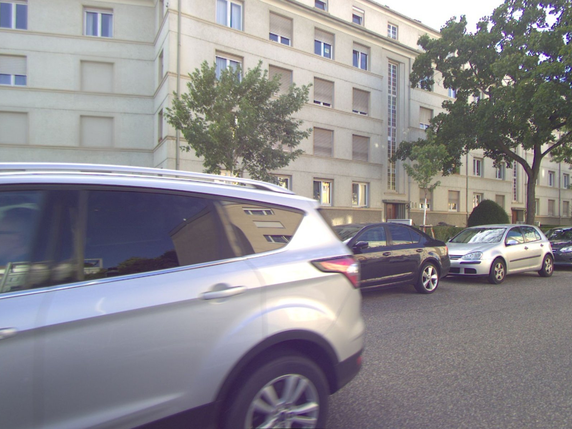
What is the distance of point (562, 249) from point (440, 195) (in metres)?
17.6

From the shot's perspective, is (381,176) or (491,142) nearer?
(491,142)

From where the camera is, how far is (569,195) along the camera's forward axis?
1619 inches

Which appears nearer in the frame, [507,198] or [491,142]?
[491,142]

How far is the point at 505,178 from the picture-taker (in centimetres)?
3352

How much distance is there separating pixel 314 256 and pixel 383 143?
24431 mm

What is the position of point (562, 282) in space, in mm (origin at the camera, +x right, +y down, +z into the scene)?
(6329, 1507, 7982)

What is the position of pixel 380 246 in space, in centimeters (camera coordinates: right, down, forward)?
(68, 22, 251)

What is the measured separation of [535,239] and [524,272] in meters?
0.96

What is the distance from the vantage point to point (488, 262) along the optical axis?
854cm

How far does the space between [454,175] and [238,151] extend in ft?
79.1

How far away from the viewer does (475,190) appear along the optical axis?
103 ft

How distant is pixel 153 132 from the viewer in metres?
19.9

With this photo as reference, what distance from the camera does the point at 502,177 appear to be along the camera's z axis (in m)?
33.2

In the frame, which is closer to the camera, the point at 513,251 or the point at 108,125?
the point at 513,251

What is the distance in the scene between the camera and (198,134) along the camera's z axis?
396 inches

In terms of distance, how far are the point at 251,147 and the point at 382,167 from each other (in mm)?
15453

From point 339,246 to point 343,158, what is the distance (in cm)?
2128

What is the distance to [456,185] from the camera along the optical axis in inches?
1161

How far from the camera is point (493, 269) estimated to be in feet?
28.4

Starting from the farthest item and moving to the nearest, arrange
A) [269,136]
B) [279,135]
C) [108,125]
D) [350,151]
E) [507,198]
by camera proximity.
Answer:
[507,198]
[350,151]
[108,125]
[269,136]
[279,135]

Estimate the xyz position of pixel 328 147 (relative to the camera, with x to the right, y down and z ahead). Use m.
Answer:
(2.69, -4.12, 22.58)

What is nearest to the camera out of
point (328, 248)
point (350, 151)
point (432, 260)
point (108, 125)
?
point (328, 248)
